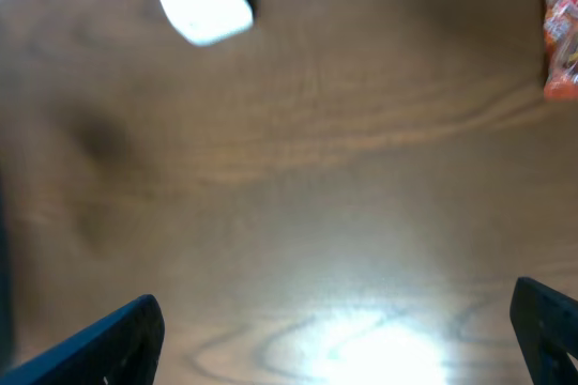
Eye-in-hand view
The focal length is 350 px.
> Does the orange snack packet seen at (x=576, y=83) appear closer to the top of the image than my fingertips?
Yes.
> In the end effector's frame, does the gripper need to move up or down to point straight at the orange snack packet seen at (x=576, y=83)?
Up.
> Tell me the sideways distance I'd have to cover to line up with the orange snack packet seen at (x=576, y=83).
Right: 24.3 centimetres.
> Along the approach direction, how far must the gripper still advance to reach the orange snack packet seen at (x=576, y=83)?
Roughly 28.0 centimetres.
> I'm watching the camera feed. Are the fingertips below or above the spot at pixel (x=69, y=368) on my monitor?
Above.
